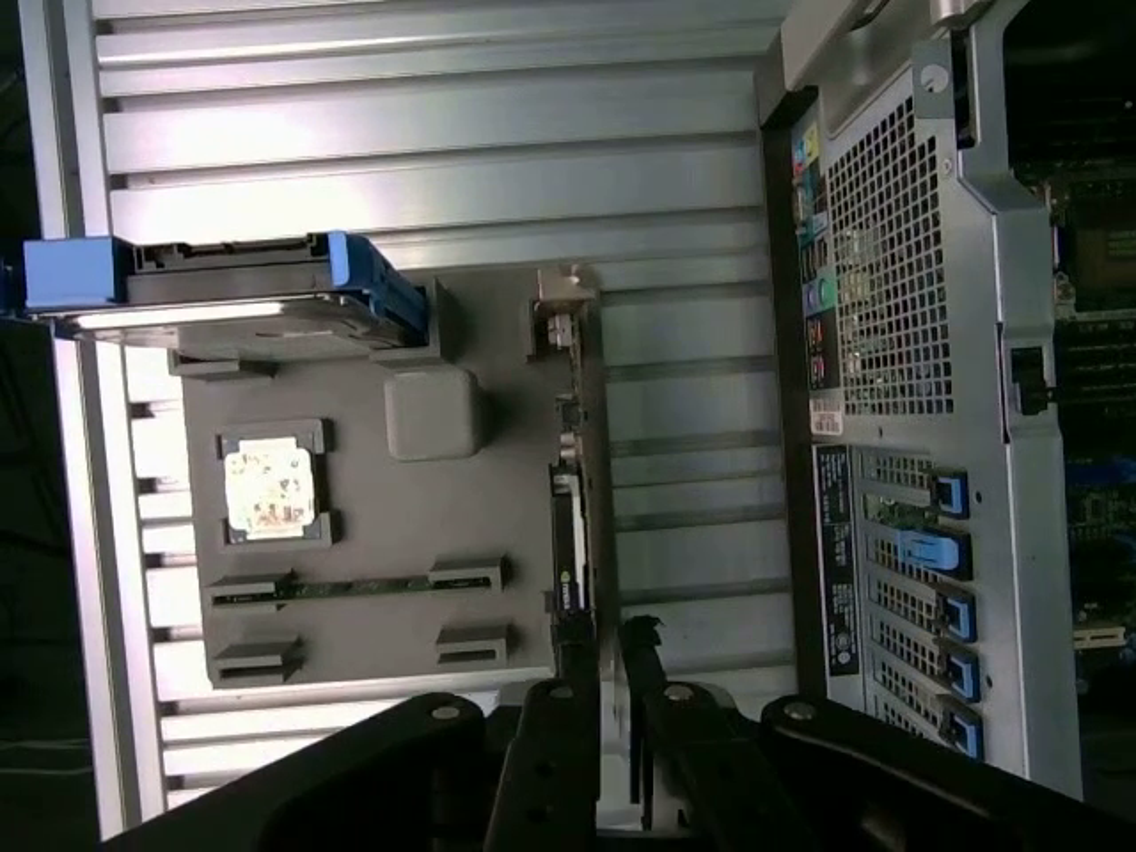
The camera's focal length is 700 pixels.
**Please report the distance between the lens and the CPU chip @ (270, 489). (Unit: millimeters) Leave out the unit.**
343

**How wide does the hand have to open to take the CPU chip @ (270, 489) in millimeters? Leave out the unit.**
44

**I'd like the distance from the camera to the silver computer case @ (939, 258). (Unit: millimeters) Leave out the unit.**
230

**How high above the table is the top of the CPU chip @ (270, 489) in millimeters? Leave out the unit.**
23

